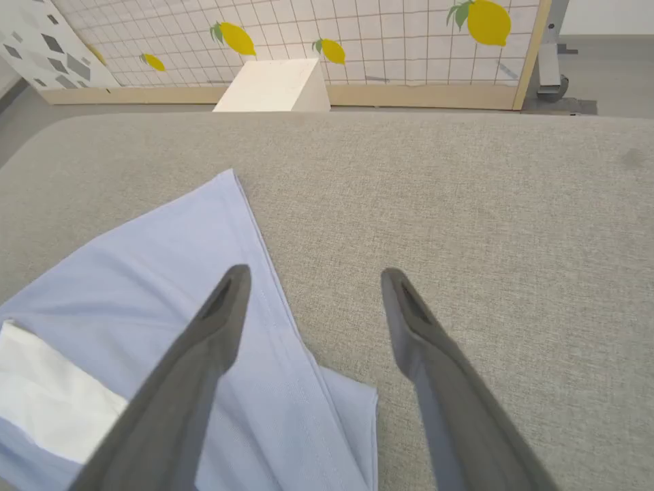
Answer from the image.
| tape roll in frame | No |
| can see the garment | Yes |
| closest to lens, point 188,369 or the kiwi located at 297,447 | Not found |
